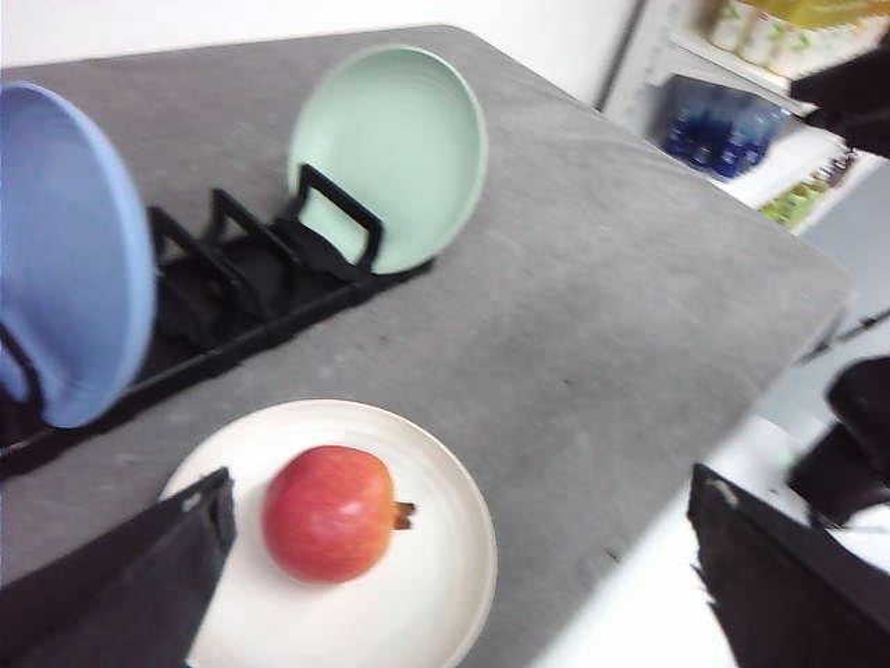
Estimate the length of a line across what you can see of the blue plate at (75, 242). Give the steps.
True size ≈ 18.1 cm
Edge pixels: (77, 109), (77, 425)
Size in pixels = 425 − 109 = 316 px
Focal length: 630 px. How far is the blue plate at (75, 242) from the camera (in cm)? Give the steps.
Distance = focal length × true size ÷ size in pixels = 630 × 18.1 ÷ 316 = 36.1 cm
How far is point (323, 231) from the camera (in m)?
0.592
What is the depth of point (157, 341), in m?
0.474
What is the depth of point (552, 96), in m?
1.029
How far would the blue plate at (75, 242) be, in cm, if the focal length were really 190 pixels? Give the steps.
Distance = focal length × true size ÷ size in pixels = 190 × 18.1 ÷ 316 = 10.9 cm
